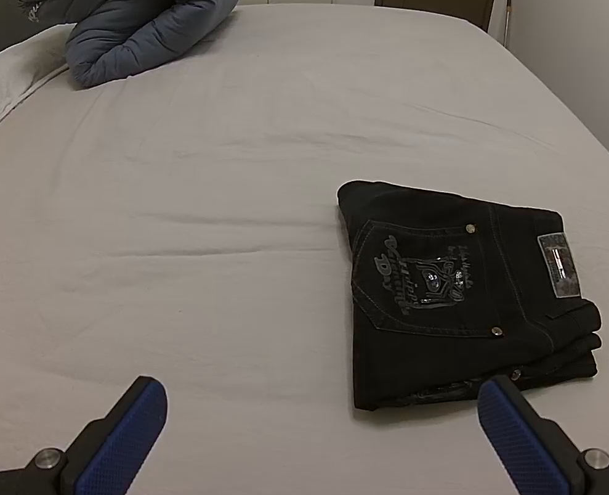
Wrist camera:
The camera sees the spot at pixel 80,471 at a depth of 0.065 metres.
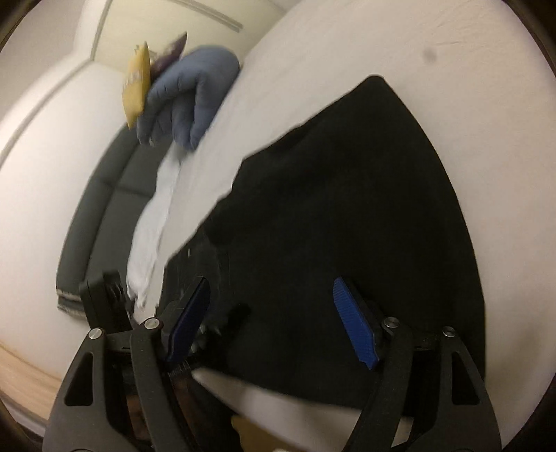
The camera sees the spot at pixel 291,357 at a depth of 0.131 metres.
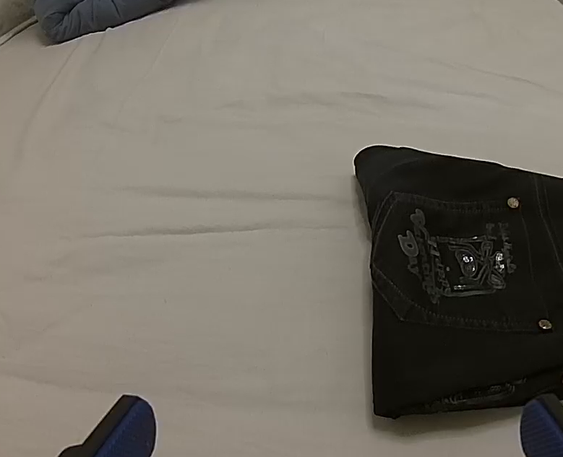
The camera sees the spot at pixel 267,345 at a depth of 0.285 metres.
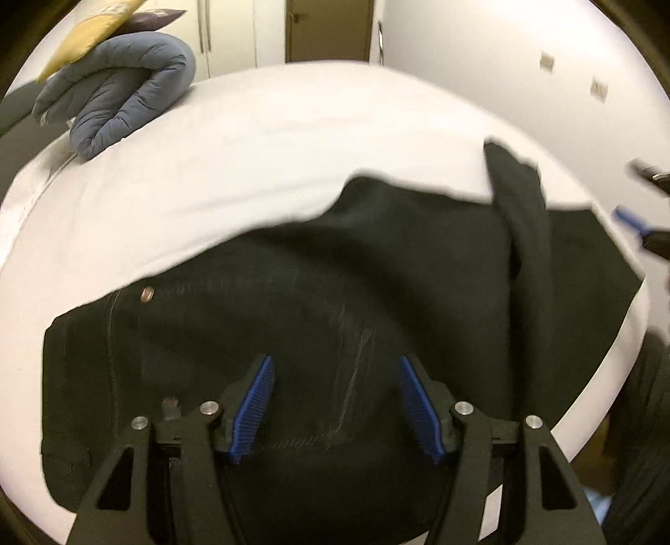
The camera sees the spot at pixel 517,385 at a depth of 0.125 metres.
